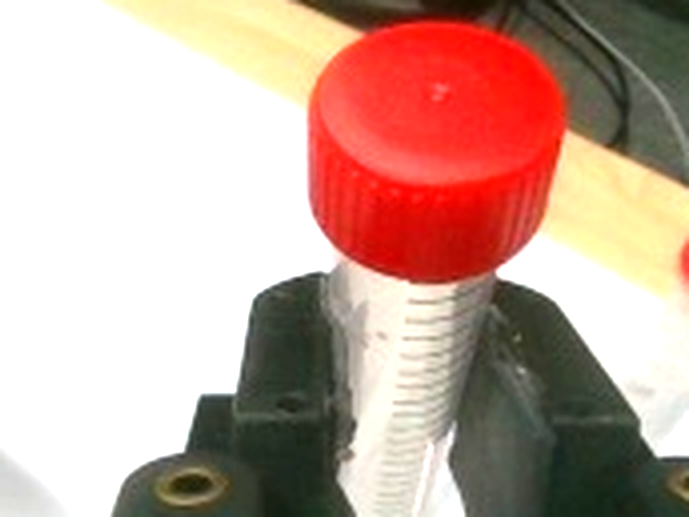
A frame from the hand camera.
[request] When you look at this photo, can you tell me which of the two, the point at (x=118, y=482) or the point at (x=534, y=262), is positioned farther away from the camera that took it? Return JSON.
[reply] {"result": "point at (x=534, y=262)"}
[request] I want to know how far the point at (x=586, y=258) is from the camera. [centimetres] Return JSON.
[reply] {"result_cm": 37.2}
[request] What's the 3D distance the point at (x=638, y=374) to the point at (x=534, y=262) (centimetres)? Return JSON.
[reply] {"result_cm": 14.8}
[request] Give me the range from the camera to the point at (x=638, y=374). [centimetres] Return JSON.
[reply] {"result_cm": 19.3}
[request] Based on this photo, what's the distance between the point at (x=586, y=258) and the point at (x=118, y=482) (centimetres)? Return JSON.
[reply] {"result_cm": 21.6}
